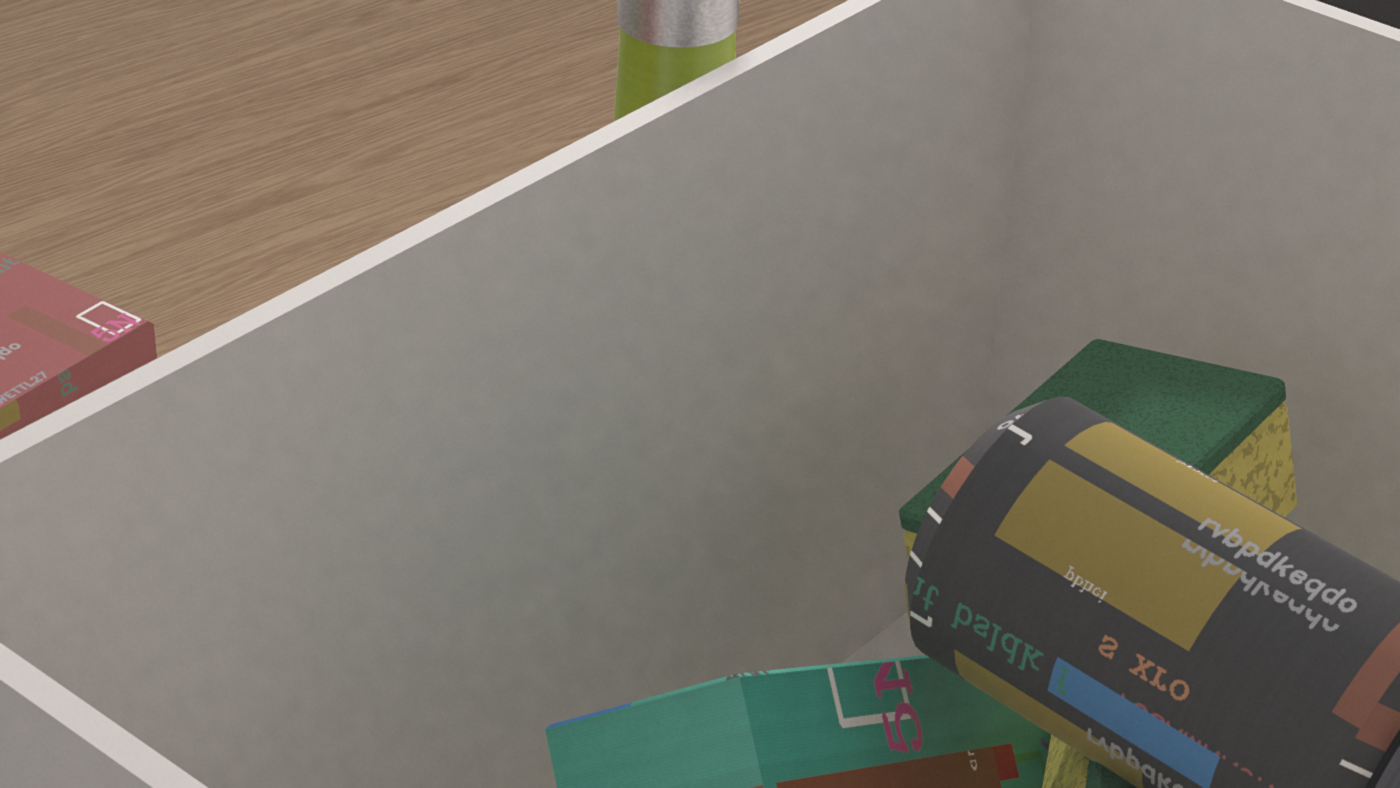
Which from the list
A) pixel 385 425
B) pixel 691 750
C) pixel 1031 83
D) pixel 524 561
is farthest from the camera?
pixel 1031 83

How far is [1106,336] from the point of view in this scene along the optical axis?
74.6 cm

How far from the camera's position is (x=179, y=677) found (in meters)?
0.55

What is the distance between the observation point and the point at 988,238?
747 mm

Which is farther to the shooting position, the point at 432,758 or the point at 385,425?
the point at 432,758

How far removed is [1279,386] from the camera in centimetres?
65.9

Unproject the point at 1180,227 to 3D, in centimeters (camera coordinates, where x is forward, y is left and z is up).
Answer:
(71.2, -12.9, 4.5)

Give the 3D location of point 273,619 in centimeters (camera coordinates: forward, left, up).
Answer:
(56.4, 9.1, -4.8)

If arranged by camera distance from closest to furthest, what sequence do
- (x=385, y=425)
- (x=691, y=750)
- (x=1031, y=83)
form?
(x=691, y=750) < (x=385, y=425) < (x=1031, y=83)

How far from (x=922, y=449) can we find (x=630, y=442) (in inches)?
5.77

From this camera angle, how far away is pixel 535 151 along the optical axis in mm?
2959

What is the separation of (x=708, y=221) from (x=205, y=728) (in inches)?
6.74

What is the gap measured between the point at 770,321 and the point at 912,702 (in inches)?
5.89

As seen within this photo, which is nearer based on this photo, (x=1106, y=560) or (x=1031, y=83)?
(x=1106, y=560)

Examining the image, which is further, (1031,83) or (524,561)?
(1031,83)

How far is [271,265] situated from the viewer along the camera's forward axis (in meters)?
2.74

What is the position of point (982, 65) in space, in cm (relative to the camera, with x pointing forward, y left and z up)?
(70.6, -7.5, 8.8)

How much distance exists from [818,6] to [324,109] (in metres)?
0.65

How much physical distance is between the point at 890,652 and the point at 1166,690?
0.953 feet

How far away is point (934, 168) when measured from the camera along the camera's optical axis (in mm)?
708

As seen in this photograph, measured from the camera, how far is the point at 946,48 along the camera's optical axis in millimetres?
688

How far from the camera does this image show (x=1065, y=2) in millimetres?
706

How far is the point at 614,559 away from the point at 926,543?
151 mm
